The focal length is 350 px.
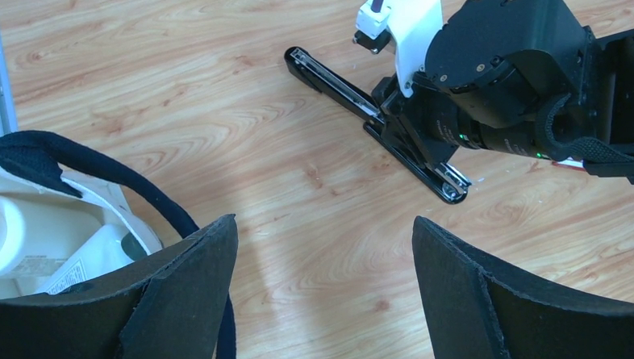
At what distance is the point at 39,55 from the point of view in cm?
45.9

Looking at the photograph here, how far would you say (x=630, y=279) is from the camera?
40.6 centimetres

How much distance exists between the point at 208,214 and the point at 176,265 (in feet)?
1.113

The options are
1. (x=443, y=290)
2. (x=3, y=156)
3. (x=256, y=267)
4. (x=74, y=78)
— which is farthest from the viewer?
(x=74, y=78)

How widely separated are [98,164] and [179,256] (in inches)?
5.81

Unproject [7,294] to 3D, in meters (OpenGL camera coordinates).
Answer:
(-0.300, -0.111, -0.344)

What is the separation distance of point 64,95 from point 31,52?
8.0cm

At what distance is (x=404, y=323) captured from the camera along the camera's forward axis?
0.392 metres

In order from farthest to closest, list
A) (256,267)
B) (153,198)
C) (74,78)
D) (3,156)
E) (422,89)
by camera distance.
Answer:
(74,78)
(256,267)
(422,89)
(153,198)
(3,156)

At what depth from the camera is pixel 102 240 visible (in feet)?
1.094

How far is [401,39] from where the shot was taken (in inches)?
9.95

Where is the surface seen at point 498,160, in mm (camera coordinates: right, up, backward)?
(233, 24, -437)

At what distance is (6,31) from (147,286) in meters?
0.580

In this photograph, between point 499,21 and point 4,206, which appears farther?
point 4,206

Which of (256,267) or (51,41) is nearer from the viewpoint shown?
(256,267)

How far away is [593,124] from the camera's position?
184mm

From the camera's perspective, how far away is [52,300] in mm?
60

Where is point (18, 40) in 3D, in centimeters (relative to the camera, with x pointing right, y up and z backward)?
(-39.0, 18.1, -46.3)

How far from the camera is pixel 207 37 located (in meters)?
0.469

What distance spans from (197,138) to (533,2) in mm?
374

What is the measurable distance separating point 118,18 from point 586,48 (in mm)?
525

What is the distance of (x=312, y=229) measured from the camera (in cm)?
41.4

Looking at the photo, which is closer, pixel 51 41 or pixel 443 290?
pixel 443 290
